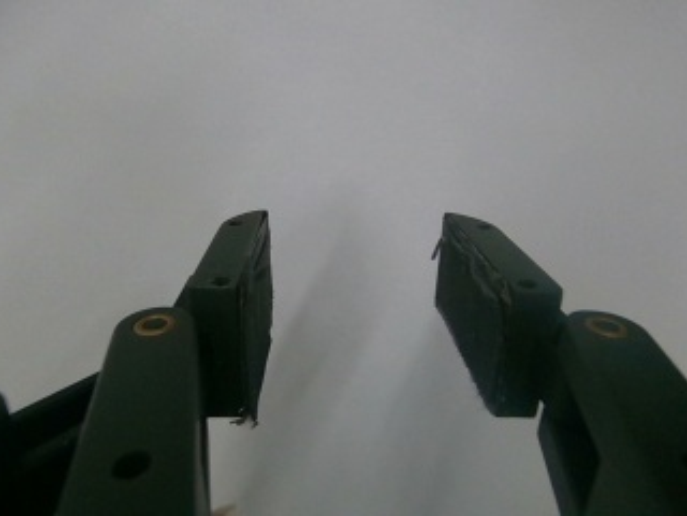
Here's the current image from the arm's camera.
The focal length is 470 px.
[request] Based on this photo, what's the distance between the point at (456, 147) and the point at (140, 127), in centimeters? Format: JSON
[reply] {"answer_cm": 10.8}
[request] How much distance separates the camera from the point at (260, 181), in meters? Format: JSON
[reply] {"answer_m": 0.155}
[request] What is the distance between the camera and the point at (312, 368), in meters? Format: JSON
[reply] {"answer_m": 0.143}
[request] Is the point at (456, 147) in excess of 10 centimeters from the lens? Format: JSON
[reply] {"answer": true}
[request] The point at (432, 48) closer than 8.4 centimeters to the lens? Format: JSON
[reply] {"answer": false}
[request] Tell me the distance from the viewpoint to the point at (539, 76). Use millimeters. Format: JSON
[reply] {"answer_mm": 174}
